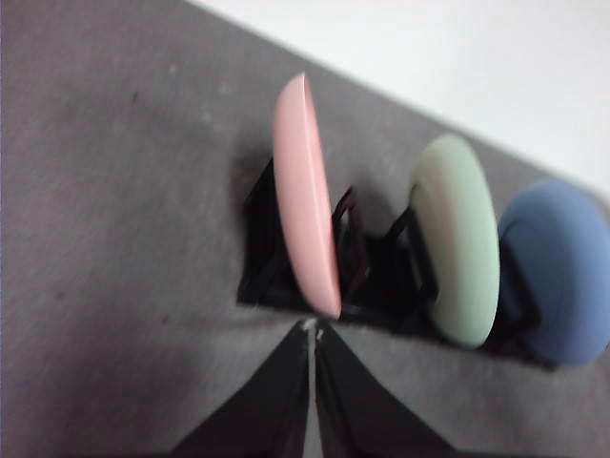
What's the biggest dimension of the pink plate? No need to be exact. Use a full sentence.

The object referred to as the pink plate is roughly 0.16 metres long.

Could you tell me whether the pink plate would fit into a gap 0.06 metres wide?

yes

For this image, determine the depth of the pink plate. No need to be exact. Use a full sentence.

The depth of the pink plate is 0.27 metres.

